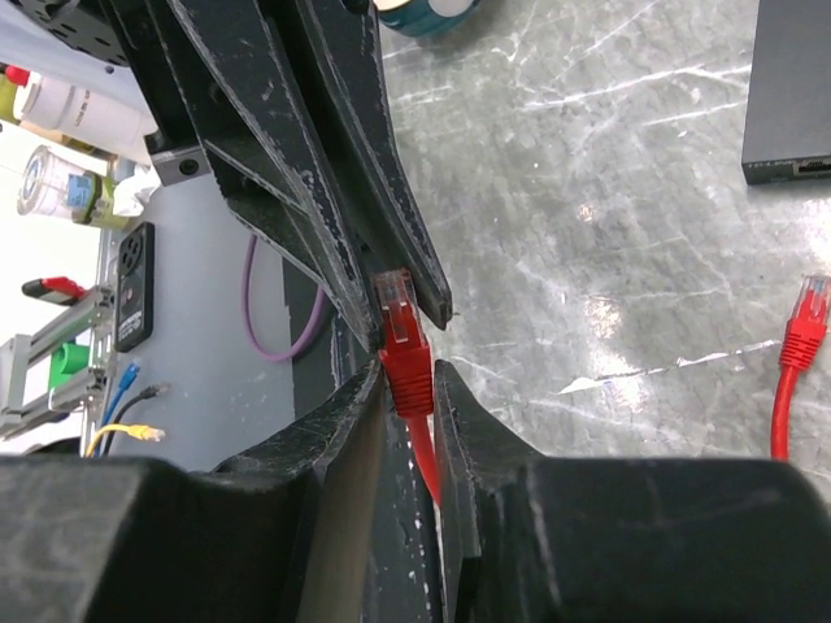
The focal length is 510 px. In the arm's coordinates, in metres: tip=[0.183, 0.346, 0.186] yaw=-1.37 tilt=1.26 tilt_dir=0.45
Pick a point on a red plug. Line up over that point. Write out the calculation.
Red plug: pixel (397, 318)
Where the gripper would land: (606, 415)
Gap right in the image: about 0.014 m (measured parallel to the ground, though from here the point appears left of the landing spot)
Gap up in the image: about 0.009 m
Image right, in the arm's axes = (cos(yaw), sin(yaw)) = (cos(-1.37), sin(-1.37)) = (0.199, -0.980)
Image up, in the arm's axes = (-sin(yaw), cos(yaw)) = (0.980, 0.199)
Move = gap right * image right + gap up * image up = 0.014 * (0.199, -0.980) + 0.009 * (0.980, 0.199) = (0.012, -0.012) m
Goal = tip + move = (0.183, 0.346) + (0.012, -0.012) = (0.195, 0.334) m
Length of the move = sqrt(0.012^2 + (-0.012)^2) = 0.017 m
Lined up already (within 0.02 m)? 0.017 < 0.02, so yes
